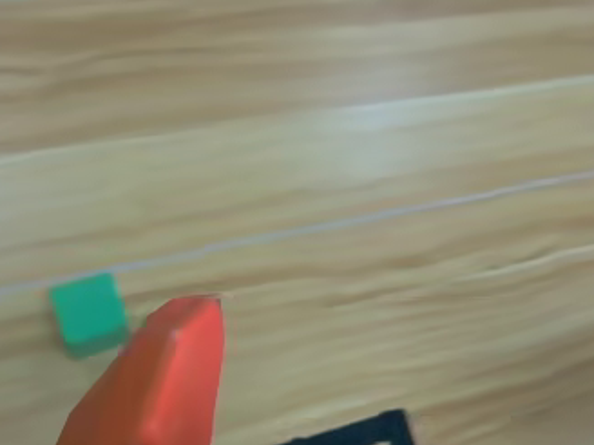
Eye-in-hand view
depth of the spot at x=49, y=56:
588 mm.
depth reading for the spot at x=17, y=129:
560 mm.
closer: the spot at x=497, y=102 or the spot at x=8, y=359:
The spot at x=8, y=359.
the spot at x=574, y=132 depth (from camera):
648 mm.
